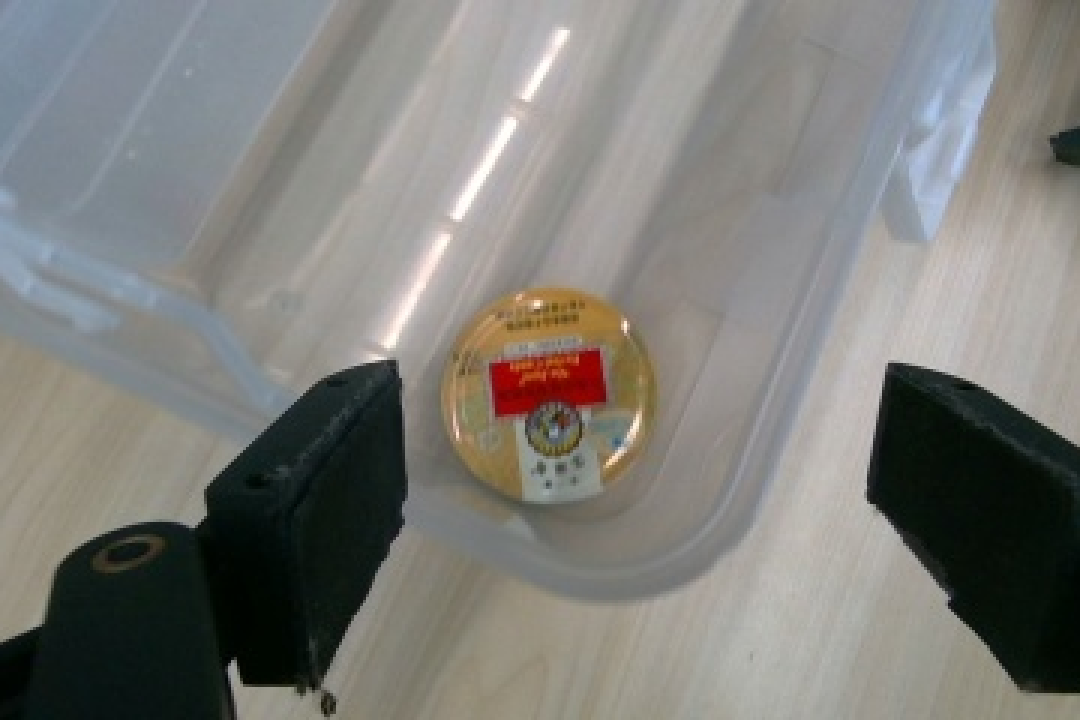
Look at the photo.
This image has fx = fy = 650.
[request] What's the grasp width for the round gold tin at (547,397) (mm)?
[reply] About 69 millimeters, judging by the image.
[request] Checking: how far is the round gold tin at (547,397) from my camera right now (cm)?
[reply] 20.9 centimeters, roughly.
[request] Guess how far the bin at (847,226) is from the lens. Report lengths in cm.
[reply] The camera is 25.2 centimeters from the bin at (847,226).
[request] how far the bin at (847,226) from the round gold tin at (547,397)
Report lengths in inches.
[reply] Roughly 5.4 inches.
